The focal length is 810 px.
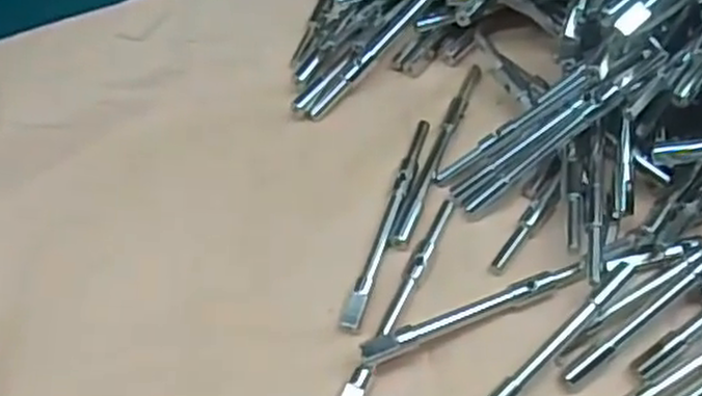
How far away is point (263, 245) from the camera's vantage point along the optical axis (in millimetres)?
379

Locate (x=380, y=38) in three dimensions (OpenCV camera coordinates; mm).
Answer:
(16, -84, 423)

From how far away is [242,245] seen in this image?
0.380m

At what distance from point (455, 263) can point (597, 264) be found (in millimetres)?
64

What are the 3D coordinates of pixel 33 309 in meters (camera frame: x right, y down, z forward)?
(-0.136, 0.047, 0.368)

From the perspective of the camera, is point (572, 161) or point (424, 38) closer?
point (572, 161)

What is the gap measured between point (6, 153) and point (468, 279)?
229 mm

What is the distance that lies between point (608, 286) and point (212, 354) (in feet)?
0.549

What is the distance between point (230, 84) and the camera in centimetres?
43.0

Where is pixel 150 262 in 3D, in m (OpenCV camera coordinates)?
(-0.090, 0.029, 0.378)

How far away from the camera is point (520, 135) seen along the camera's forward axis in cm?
37.3

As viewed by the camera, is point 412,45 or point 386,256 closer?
point 386,256

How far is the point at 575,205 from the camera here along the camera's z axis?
34.9 cm

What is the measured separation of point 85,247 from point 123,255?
0.059 feet

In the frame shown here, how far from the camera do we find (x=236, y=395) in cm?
33.9

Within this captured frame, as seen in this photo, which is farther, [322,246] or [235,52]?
[235,52]

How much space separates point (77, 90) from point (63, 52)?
0.022m

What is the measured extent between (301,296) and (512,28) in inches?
7.57

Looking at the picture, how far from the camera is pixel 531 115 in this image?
37.2 cm

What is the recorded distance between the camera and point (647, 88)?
352 millimetres

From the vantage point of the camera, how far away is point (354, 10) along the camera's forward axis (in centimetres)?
44.8
